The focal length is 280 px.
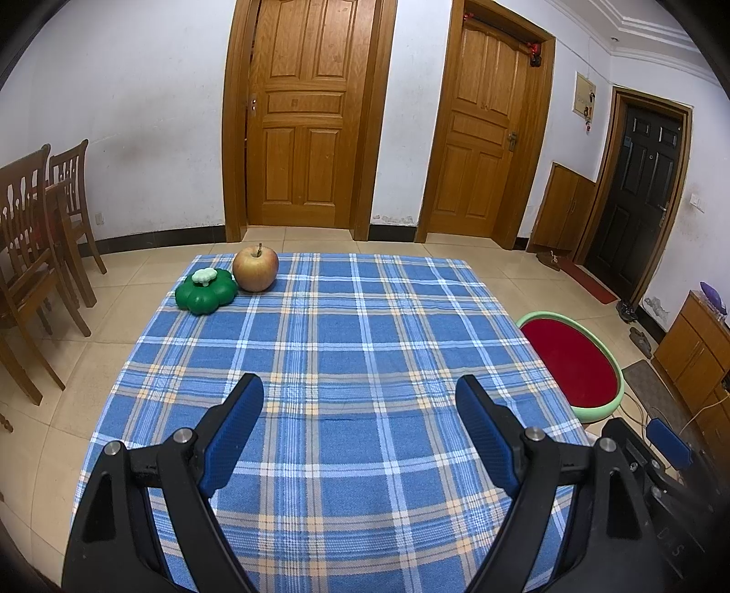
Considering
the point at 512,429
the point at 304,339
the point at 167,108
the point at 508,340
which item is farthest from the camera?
the point at 167,108

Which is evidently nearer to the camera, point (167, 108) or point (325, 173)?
point (167, 108)

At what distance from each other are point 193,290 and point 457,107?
2.110m

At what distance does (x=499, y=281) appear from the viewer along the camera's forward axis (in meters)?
1.695

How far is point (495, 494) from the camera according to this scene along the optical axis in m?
0.183

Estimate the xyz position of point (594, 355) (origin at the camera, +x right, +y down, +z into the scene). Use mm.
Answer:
(452, 105, 397)

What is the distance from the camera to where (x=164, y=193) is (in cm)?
141.5

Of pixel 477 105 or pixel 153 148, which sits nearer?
pixel 153 148

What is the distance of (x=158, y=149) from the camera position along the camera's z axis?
48.32 inches

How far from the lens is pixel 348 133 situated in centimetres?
163.9

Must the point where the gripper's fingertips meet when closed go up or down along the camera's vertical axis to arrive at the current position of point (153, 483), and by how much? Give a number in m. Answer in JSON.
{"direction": "down", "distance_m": 0.017}

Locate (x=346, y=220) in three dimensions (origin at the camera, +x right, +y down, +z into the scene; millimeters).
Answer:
(-117, -597, 2011)

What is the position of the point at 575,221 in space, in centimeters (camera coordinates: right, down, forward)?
(208.6, -78.7, 207.6)

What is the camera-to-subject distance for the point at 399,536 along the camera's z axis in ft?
0.511

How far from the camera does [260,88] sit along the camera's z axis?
4.532 feet

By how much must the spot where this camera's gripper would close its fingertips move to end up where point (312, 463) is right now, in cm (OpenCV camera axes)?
(-4.1, 10.0, 7.3)

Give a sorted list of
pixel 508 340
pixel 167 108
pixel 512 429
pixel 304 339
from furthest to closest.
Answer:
pixel 167 108 > pixel 508 340 > pixel 304 339 > pixel 512 429

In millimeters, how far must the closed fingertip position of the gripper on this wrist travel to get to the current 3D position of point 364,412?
142

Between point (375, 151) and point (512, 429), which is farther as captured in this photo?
point (375, 151)

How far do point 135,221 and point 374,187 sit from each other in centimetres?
172.4

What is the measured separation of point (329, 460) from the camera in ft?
0.683

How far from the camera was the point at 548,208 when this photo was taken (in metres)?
1.989

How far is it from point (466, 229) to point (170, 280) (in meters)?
2.254

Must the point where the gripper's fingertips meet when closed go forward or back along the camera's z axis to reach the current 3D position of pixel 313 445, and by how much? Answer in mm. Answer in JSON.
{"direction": "forward", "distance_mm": 87}

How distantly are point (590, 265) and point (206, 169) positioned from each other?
3474 mm

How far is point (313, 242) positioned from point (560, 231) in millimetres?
2276

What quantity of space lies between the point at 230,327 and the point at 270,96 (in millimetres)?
1841
